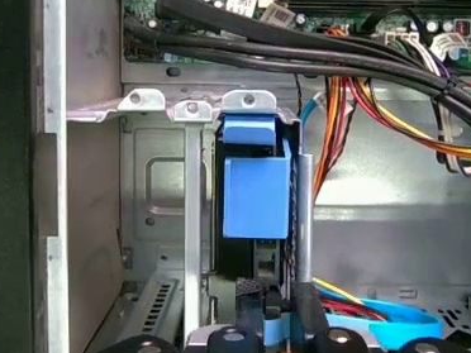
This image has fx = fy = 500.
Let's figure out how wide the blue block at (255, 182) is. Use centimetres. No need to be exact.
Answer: 2 centimetres
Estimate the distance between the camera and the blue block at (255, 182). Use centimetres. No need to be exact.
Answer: 16 centimetres
